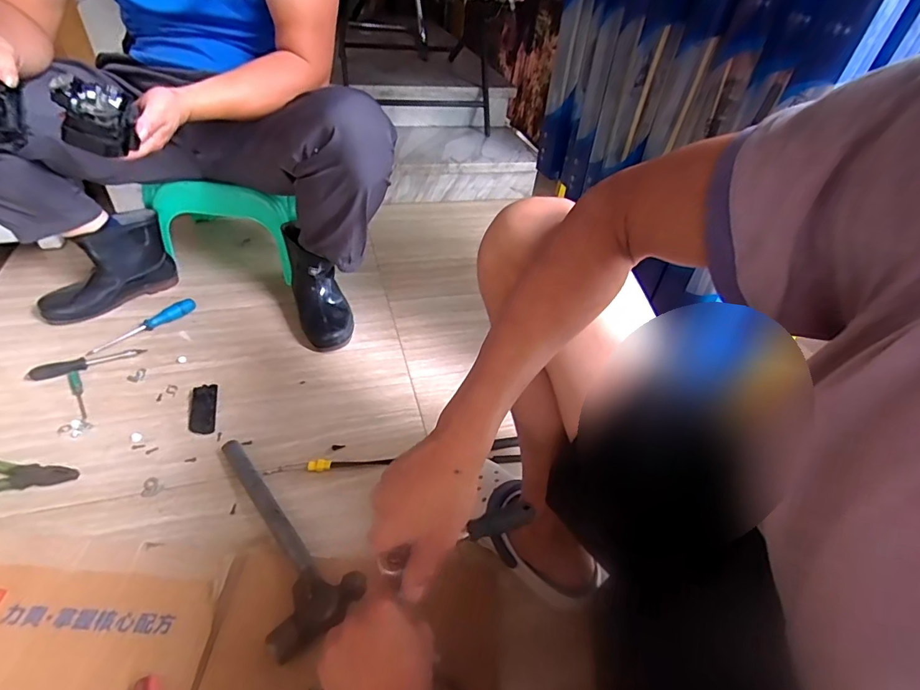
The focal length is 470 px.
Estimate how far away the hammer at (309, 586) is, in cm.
62.7
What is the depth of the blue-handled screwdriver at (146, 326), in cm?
93.9
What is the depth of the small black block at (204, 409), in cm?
80.4
